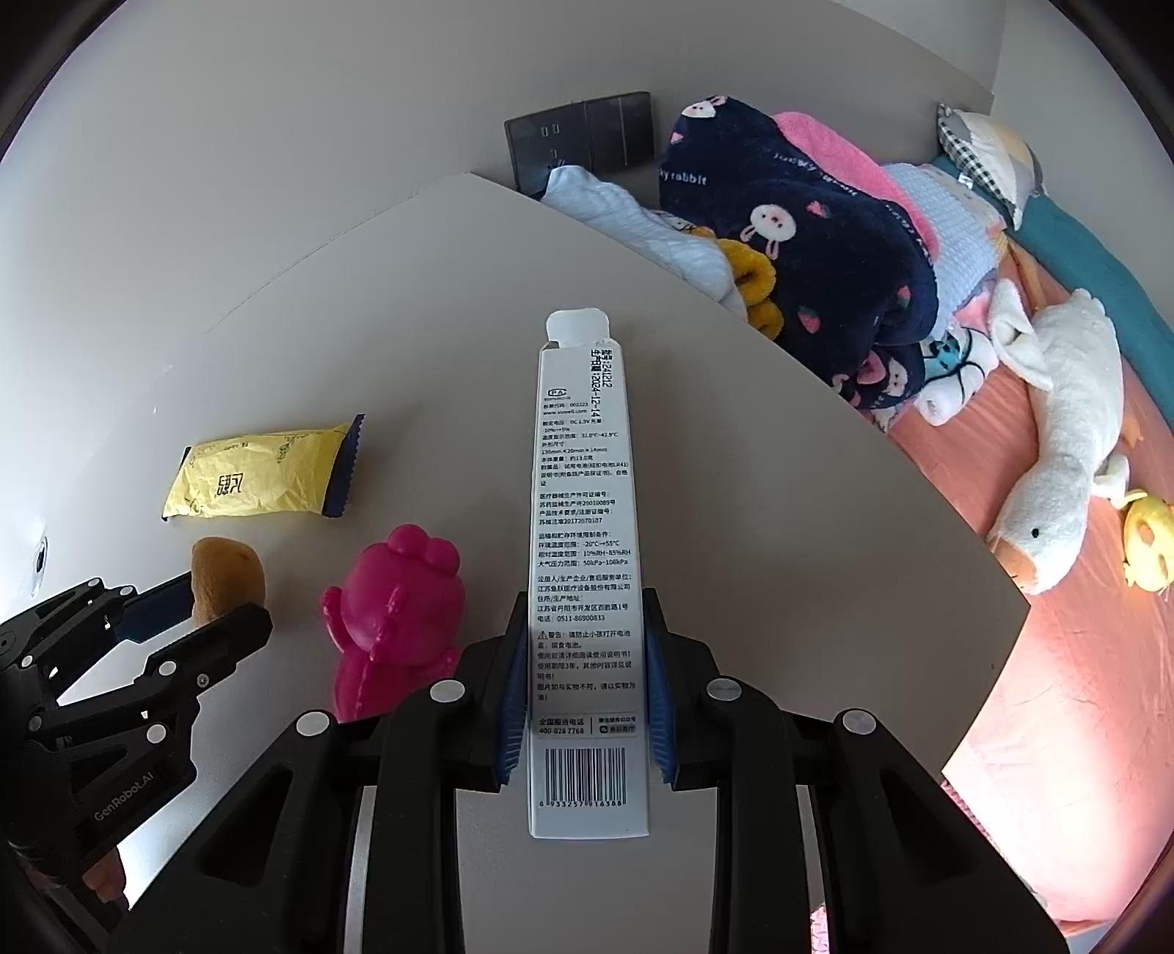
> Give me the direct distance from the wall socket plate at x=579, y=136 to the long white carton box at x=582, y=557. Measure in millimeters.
Approx. 428 mm
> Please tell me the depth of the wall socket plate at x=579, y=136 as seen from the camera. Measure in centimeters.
Approx. 34 cm
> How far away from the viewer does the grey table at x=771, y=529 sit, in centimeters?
Approx. 15 cm
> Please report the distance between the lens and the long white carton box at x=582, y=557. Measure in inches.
Approx. 4 in
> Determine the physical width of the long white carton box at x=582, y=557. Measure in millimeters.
Approx. 26 mm
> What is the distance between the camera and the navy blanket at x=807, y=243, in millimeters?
Approx. 283 mm
